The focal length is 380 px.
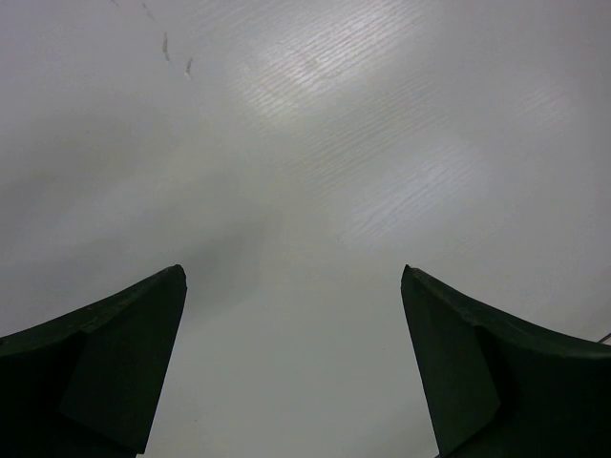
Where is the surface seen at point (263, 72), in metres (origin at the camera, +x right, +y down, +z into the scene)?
(-0.031, -0.107, 0.252)

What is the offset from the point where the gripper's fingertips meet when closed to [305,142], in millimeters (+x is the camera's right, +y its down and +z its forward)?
(4, -82, 125)

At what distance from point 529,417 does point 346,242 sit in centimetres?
24.2

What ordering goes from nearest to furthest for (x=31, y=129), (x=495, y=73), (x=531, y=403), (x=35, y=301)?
(x=531, y=403) → (x=31, y=129) → (x=35, y=301) → (x=495, y=73)

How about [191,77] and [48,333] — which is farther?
[191,77]

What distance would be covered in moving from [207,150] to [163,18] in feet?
0.272

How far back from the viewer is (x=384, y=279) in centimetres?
32.7

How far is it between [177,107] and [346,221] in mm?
149

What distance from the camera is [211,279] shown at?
284 mm

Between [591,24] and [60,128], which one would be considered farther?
[591,24]

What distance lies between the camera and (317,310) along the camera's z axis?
318 mm

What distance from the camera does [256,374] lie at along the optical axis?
0.318 metres

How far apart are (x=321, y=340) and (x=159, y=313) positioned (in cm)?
22.2

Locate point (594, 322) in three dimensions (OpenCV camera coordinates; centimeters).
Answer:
(32.6, 10.7, 42.4)

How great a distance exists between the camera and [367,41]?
265 mm

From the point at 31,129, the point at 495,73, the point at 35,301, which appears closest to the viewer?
the point at 31,129

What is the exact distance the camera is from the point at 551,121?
327 millimetres

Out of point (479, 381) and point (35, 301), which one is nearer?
point (479, 381)

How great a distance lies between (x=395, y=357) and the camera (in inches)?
14.04

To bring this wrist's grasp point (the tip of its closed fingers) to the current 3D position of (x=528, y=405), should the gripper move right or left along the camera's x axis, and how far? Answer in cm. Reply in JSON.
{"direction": "right", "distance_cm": 4.6}

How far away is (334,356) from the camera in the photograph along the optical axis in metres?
0.336

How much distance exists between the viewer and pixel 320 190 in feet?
0.943

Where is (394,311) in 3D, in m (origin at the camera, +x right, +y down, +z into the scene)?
(0.078, 0.075, 0.340)

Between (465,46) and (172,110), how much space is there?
0.725 feet

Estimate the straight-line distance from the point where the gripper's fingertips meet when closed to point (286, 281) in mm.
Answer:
155

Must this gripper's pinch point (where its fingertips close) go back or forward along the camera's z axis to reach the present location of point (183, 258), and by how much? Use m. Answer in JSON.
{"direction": "forward", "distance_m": 0.124}

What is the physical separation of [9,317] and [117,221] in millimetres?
99
